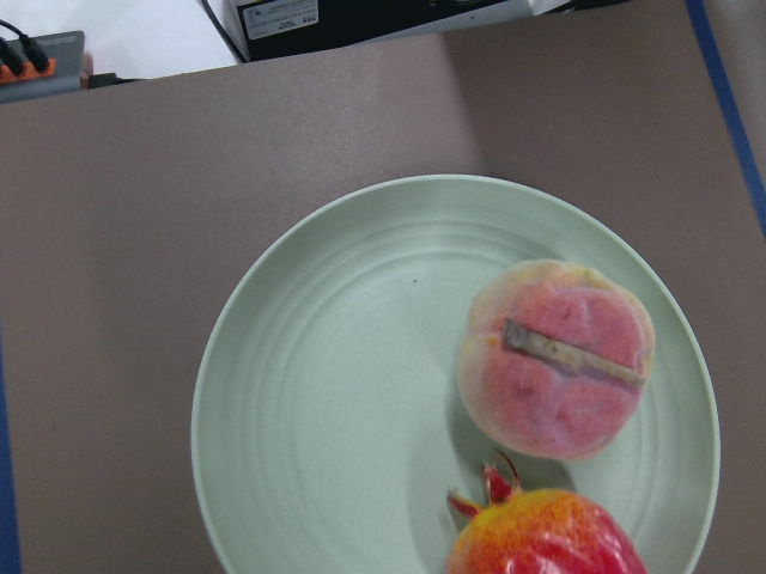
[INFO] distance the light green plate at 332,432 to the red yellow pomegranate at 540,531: 0.101 m
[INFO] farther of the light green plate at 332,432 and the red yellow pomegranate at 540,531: the light green plate
